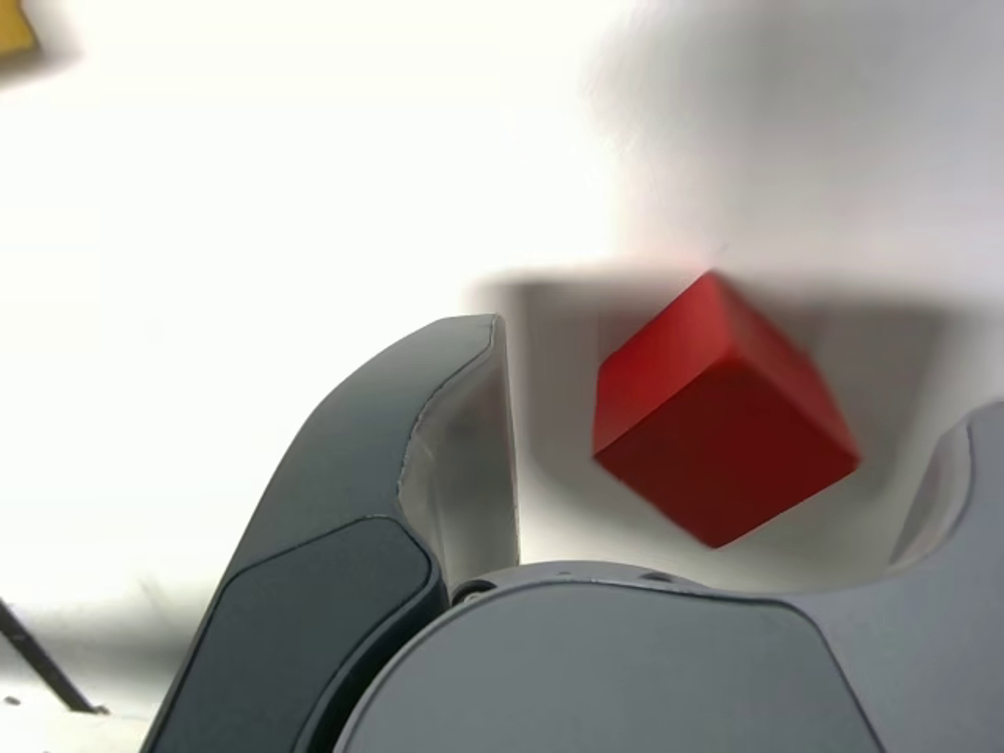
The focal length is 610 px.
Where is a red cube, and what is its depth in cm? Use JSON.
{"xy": [720, 411], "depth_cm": 12.5}
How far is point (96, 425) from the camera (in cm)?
22.0
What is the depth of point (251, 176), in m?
0.159
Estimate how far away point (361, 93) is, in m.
0.143
